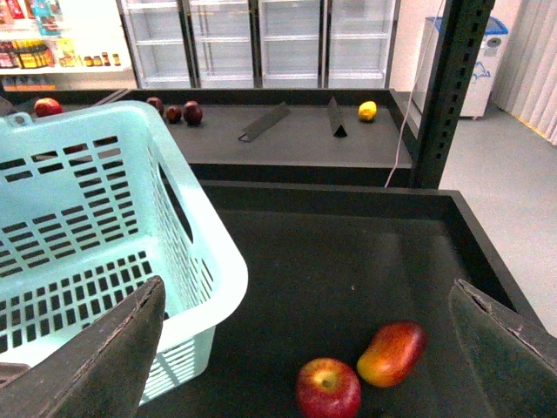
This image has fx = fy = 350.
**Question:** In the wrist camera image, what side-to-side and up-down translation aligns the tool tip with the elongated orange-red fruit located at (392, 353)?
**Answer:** right 0.143 m; down 0.323 m

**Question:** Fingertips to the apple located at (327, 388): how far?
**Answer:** 0.366 m

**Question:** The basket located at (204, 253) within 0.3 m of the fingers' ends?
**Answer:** yes

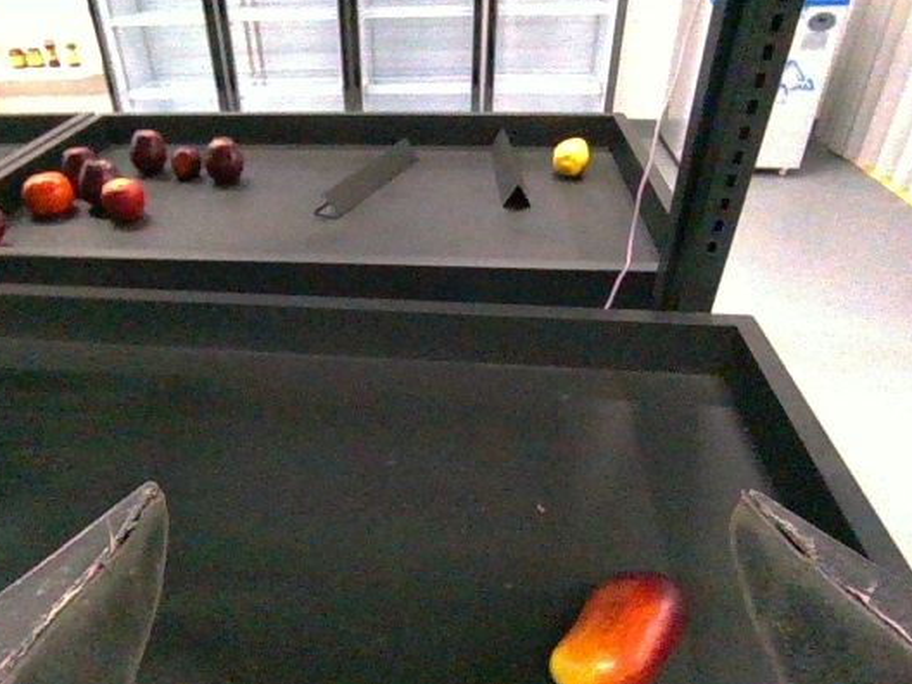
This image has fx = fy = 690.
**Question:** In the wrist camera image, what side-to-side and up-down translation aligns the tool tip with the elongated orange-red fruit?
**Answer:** right 0.142 m; down 0.324 m

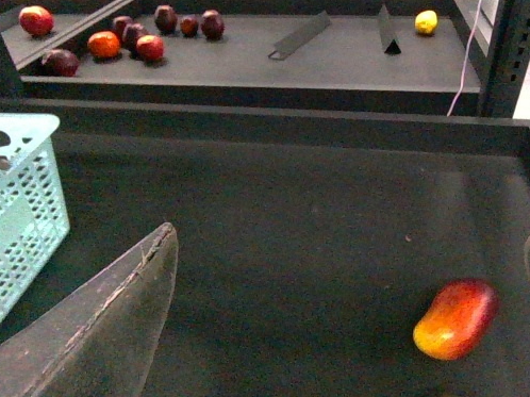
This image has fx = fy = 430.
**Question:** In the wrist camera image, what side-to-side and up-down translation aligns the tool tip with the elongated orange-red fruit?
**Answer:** right 0.145 m; down 0.323 m

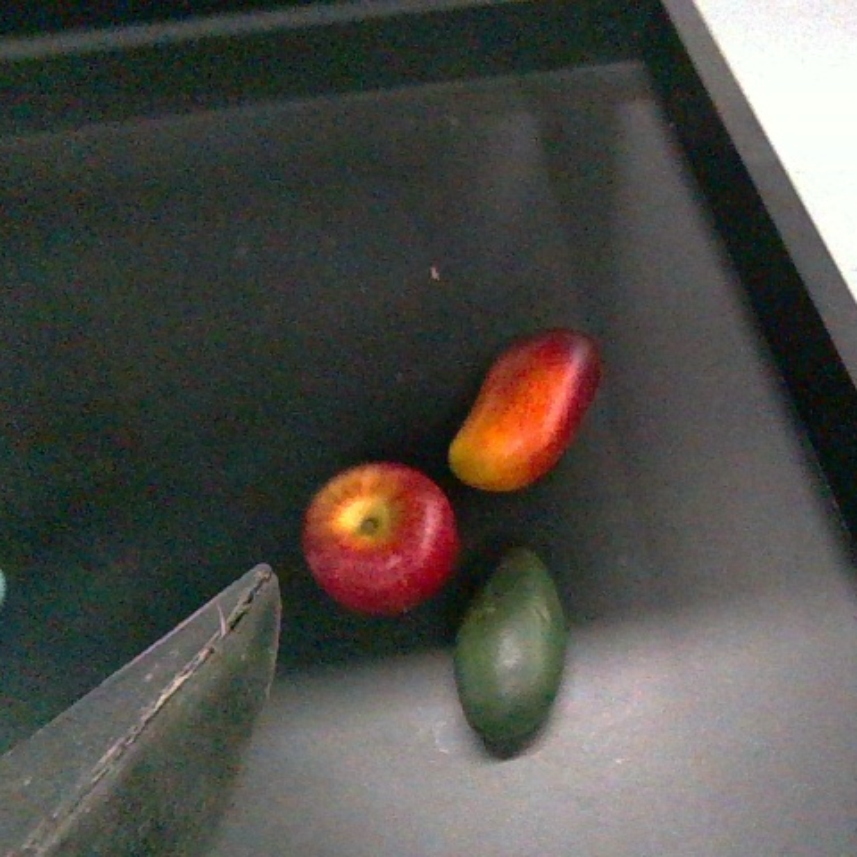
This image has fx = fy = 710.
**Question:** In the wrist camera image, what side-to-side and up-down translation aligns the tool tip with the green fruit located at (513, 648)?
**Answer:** left 0.008 m; down 0.190 m

